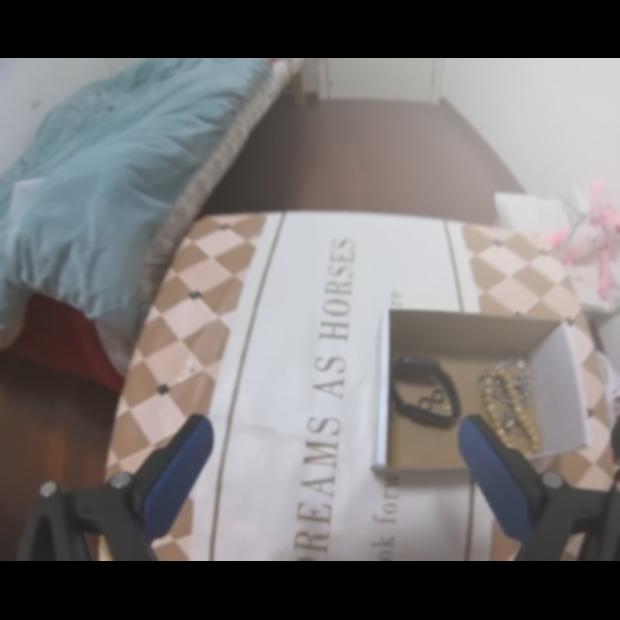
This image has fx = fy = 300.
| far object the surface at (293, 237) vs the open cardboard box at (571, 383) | surface at (293, 237) |
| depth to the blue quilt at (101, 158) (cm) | 32.3 |
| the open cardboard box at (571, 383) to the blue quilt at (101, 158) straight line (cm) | 62.3 |
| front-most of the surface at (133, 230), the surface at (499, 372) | surface at (499, 372) |
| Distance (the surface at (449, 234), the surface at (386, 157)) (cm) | 117.0 |
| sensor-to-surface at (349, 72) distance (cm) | 168.3 |
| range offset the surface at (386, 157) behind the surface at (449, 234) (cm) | 95.1 |
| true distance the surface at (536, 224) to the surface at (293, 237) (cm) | 80.8 |
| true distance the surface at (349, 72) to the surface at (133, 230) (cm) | 217.8 |
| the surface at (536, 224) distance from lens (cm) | 70.7 |
